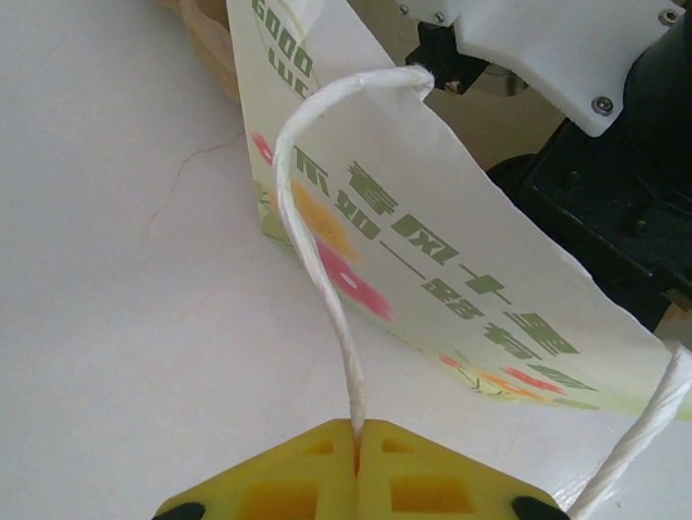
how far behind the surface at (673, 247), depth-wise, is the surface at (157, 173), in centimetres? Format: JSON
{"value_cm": 23.3}
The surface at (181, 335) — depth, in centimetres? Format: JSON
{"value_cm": 33.9}
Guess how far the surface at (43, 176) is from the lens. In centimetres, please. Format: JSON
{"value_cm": 35.9}
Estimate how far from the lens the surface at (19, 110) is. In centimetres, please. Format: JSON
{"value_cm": 37.1}
